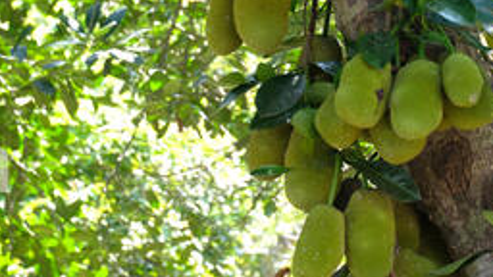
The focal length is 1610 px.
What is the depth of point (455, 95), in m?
4.106
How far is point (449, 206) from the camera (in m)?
4.312
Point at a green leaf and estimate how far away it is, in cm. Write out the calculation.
Pixel: (386, 177)
Edge pixels: (343, 152), (420, 197)
Apparent span = √((420 - 343)² + (197 - 152)²) = 89 px
True span ≈ 23.8 cm
Depth = focal length × true span / apparent span = 1610 × 23.8 / 89 = 430.5 cm
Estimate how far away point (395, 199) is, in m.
4.352
